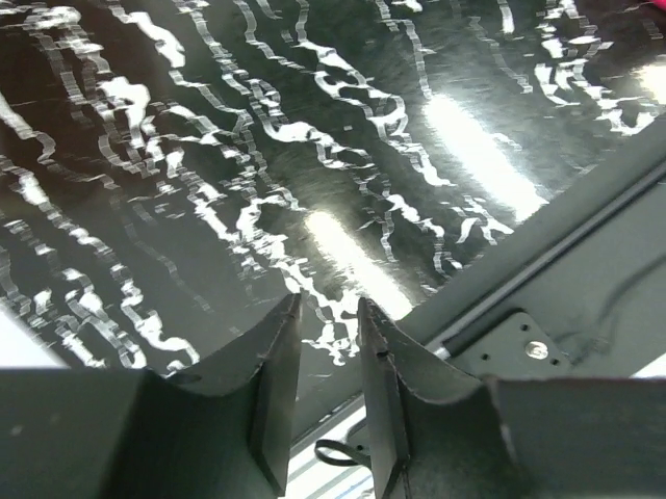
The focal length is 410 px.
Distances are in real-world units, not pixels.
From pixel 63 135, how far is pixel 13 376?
1.256 feet

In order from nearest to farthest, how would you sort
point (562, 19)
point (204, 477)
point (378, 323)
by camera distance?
point (204, 477) → point (378, 323) → point (562, 19)

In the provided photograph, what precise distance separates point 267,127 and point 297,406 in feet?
0.82

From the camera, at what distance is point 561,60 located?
0.965ft

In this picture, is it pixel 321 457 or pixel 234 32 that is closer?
pixel 234 32

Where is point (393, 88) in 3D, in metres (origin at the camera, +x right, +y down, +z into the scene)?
(0.045, -0.126, 0.309)

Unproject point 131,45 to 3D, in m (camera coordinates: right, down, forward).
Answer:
(-0.161, -0.165, 0.318)

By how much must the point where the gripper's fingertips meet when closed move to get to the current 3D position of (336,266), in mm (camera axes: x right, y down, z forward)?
(4, -8, 195)

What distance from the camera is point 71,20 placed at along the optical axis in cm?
31.8

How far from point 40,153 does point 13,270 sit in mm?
115

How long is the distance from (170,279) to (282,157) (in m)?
0.15

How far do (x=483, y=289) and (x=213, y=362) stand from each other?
0.30 meters

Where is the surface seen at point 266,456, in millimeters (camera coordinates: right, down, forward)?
(-12, 38, 74)

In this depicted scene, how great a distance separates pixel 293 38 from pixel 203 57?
2.88 inches

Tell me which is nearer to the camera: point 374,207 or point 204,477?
point 204,477

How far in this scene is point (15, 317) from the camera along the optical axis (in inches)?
15.06

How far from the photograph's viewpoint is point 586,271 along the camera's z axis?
1.065 ft

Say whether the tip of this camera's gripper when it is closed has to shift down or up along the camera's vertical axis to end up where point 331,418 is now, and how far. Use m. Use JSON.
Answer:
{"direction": "down", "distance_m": 0.136}

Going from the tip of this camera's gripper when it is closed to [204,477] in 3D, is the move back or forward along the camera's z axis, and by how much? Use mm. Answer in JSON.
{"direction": "back", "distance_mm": 99}

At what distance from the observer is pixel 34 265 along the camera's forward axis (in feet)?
1.21

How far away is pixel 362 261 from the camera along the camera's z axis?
0.34m

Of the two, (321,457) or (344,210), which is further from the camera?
(321,457)

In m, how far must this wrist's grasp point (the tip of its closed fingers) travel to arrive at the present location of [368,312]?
0.03

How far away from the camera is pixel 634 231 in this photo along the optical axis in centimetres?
31.4

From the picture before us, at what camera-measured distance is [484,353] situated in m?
0.35

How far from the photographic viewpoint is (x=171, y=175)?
339mm

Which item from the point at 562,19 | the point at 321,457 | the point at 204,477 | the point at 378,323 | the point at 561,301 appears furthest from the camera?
the point at 321,457
